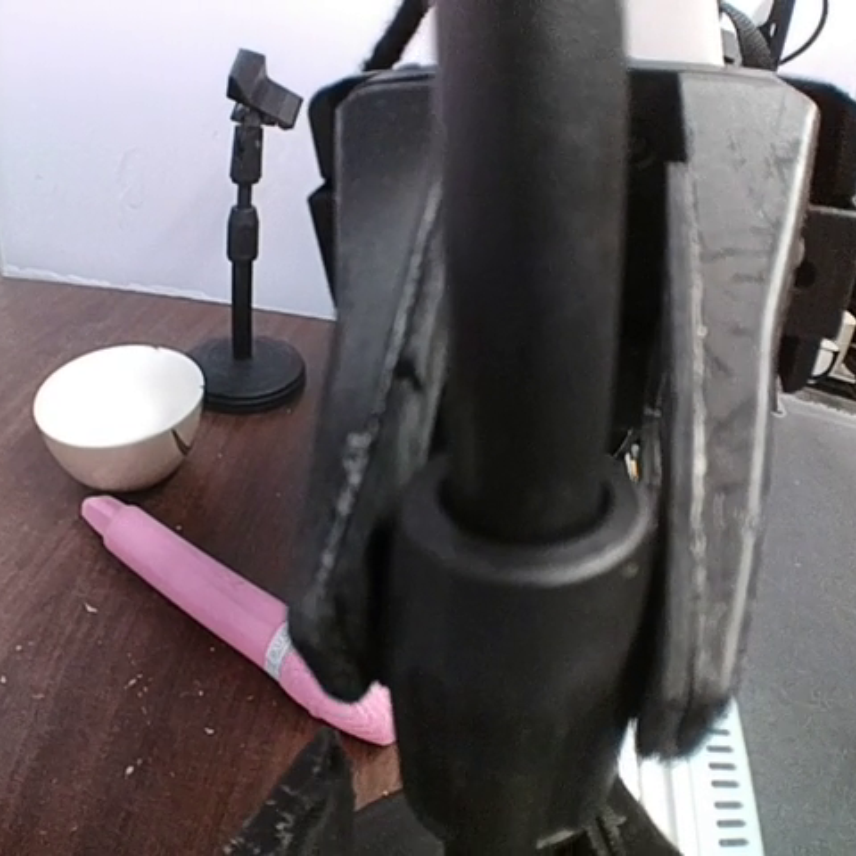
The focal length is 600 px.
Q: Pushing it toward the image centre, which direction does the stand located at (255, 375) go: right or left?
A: right
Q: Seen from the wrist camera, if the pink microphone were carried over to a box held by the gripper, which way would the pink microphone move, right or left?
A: right
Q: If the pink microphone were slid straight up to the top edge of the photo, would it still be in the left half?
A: yes
